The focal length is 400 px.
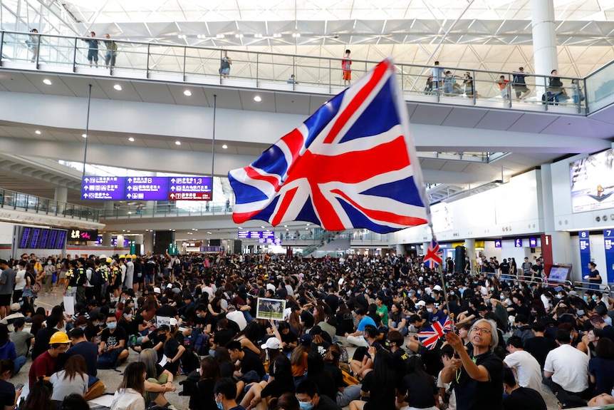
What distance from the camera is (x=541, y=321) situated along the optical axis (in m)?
7.46

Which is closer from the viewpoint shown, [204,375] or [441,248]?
[204,375]

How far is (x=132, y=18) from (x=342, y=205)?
27033 mm

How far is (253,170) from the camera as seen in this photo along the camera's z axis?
5836 millimetres

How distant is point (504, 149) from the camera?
51.1ft

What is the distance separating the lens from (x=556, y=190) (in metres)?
19.2

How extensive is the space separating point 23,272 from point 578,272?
23096mm

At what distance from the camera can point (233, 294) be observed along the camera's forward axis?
1273 cm

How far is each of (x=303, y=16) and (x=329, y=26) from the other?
1.73 meters

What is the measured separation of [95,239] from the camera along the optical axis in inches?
1218

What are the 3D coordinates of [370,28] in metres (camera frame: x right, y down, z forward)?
(4.04, -11.14, 25.38)

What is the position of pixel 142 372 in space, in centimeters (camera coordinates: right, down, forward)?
(-184, 187, 448)

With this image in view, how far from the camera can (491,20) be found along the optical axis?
23141 mm

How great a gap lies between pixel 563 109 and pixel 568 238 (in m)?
8.49

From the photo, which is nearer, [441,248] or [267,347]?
[267,347]

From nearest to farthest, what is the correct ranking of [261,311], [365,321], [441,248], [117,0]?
1. [261,311]
2. [365,321]
3. [117,0]
4. [441,248]

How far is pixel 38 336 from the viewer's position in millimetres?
6664

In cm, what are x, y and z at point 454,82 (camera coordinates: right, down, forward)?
(517, -431, 1409)

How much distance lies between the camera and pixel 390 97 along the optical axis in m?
3.80

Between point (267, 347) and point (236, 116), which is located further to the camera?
point (236, 116)

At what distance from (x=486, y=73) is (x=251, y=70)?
8350 millimetres

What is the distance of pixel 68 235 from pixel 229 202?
1478cm

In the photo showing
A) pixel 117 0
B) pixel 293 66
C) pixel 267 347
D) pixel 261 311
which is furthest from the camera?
pixel 117 0
